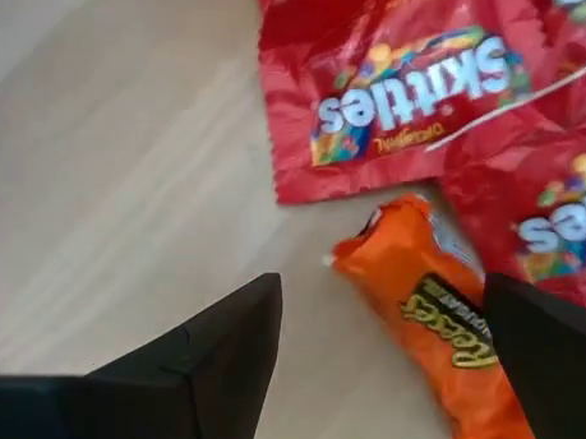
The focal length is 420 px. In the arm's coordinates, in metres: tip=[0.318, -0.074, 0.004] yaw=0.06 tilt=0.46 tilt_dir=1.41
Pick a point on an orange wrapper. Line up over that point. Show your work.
Orange wrapper: pixel (406, 263)
Where the gripper would land: (381, 293)
Error right in the picture ≈ 0.006 m
Error up in the picture ≈ 0.009 m
Picture right, in the arm's axes = (cos(yaw), sin(yaw)) = (cos(0.06), sin(0.06)) = (0.998, 0.060)
Picture up, in the arm's axes = (-sin(yaw), cos(yaw)) = (-0.060, 0.998)
Move = error right × picture right + error up × picture up = 0.006 × (0.998, 0.060) + 0.009 × (-0.060, 0.998) = (0.005, 0.009) m
New position = tip + move = (0.318, -0.074) + (0.005, 0.009) = (0.323, -0.065) m
Length of the move = √(0.005² + 0.009²) = 0.010 m
Lined up already (within 0.02 m)? 0.010 < 0.02, so yes
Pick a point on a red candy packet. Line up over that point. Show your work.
Red candy packet: pixel (392, 61)
Where the gripper would land: (381, 293)
Error right in the picture ≈ 0.004 m
Error up in the picture ≈ 0.065 m
Picture right, in the arm's axes = (cos(yaw), sin(yaw)) = (cos(0.06), sin(0.06)) = (0.998, 0.060)
Picture up, in the arm's axes = (-sin(yaw), cos(yaw)) = (-0.060, 0.998)
Move = error right × picture right + error up × picture up = 0.004 × (0.998, 0.060) + 0.065 × (-0.060, 0.998) = (0.000, 0.065) m
New position = tip + move = (0.318, -0.074) + (0.000, 0.065) = (0.318, -0.009) m
Length of the move = √(0.000² + 0.065²) = 0.065 m
Lined up already (within 0.02 m)? 0.065 ≥ 0.02, so no
